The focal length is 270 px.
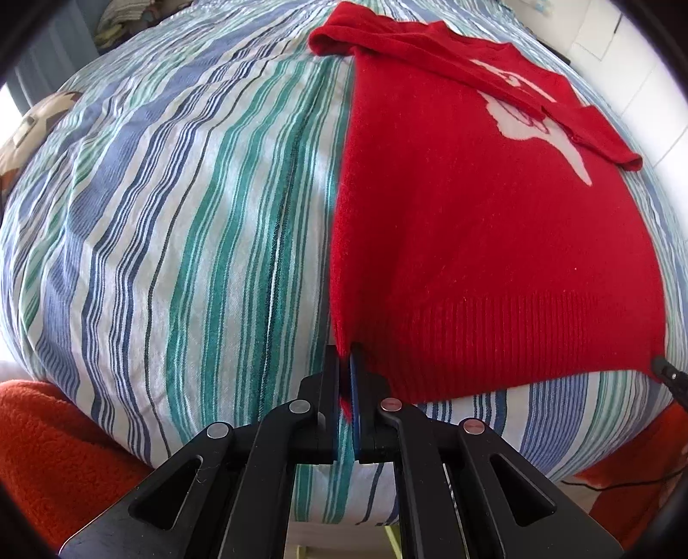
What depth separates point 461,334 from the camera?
4.31 inches

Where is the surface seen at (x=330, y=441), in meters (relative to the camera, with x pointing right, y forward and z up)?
(-0.003, 0.066, -0.044)

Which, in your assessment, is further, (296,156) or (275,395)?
(296,156)

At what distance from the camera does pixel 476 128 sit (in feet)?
0.492

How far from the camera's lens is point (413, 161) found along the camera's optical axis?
135 mm

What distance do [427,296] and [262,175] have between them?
10.6cm

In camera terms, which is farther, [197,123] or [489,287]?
[197,123]

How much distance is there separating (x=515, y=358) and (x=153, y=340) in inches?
6.96

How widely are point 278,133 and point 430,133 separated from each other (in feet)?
0.319

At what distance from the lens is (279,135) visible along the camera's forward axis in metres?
0.146

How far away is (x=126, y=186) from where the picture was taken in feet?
0.432

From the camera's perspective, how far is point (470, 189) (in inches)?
5.11

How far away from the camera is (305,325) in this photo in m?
0.110

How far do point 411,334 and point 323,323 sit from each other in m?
0.038

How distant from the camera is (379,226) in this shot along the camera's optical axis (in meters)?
0.122

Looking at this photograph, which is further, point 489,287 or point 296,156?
point 296,156

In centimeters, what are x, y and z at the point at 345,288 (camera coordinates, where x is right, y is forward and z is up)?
(0.2, 11.4, -0.1)
